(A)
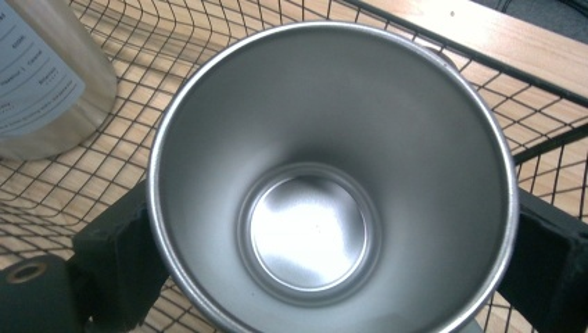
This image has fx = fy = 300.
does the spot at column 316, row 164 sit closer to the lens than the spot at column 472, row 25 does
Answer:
Yes
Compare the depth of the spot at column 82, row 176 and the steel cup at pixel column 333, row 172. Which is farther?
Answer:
The spot at column 82, row 176
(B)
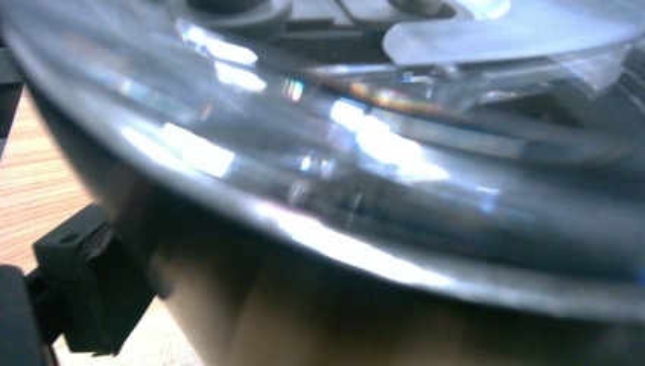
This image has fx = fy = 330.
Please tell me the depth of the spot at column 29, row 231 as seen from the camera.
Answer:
Around 0.183 m
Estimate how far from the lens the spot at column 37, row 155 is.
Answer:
Around 0.219 m
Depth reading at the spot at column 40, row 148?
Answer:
Around 0.223 m
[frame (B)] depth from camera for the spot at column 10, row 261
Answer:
Around 0.172 m
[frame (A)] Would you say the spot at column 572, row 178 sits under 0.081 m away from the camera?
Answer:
No
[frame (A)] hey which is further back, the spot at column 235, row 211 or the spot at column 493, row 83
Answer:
The spot at column 493, row 83
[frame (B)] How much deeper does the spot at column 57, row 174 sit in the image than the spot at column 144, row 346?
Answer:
Around 0.058 m
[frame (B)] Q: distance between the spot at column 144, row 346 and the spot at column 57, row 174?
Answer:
Around 0.133 m
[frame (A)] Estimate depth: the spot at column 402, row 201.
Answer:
Around 0.095 m
